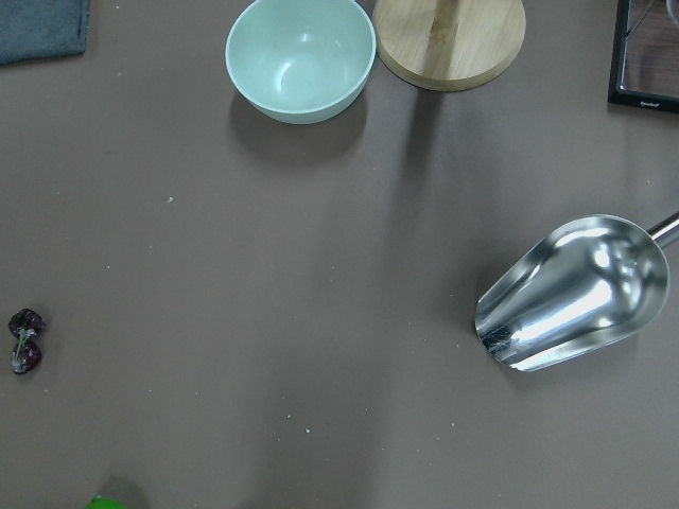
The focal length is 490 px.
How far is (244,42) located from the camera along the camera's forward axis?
46.4 centimetres

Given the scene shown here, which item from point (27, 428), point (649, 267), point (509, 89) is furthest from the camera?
point (509, 89)

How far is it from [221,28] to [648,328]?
0.50m

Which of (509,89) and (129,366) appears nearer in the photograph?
(129,366)

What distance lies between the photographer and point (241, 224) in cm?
45.7

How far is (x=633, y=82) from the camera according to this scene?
1.489 feet

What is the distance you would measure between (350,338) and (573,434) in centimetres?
19.2

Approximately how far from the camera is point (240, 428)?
40.8 centimetres

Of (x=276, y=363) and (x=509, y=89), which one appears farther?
(x=509, y=89)

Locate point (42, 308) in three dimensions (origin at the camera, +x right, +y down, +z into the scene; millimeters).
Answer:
(-274, 51, 450)

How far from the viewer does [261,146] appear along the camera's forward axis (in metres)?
0.48

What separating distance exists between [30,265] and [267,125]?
262 mm

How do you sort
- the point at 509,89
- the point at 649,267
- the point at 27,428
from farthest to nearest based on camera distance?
the point at 509,89 > the point at 27,428 > the point at 649,267

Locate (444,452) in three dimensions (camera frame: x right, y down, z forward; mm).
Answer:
(82, 159, 392)

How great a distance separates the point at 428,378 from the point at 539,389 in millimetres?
90

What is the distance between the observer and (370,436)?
39.9 cm

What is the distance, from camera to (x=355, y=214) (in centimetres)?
45.1

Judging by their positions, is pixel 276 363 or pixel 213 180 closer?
pixel 276 363

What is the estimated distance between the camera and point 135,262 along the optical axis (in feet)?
1.49

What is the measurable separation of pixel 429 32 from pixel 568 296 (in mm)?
285

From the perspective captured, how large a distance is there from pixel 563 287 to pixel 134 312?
368mm

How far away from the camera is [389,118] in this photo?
475 mm

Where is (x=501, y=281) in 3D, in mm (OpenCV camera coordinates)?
(132, 24, 403)
